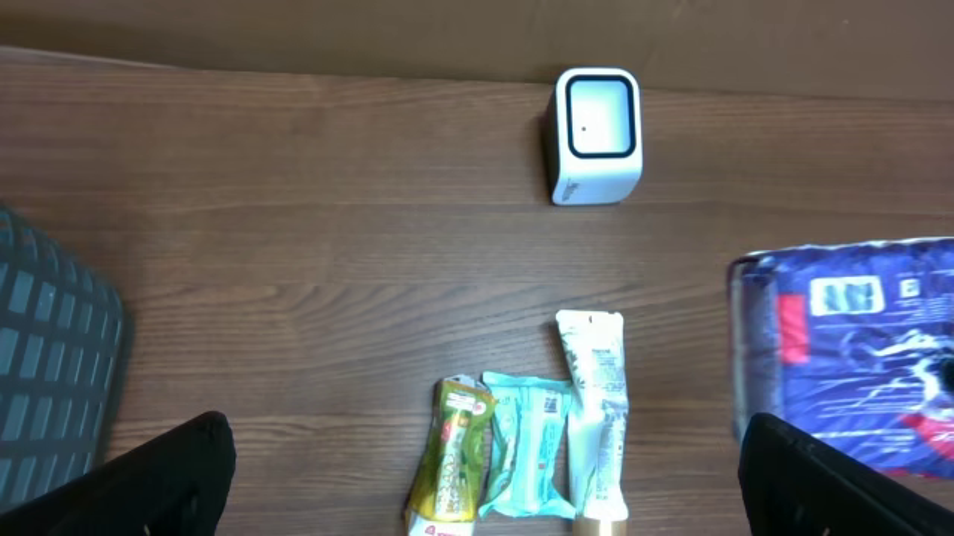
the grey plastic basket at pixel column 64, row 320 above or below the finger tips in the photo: above
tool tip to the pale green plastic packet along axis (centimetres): 27.7
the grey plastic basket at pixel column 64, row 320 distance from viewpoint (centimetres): 33.3
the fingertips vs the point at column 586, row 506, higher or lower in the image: higher
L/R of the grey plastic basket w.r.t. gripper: left
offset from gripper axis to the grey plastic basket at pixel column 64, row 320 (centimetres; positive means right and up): [-28.8, -10.6]
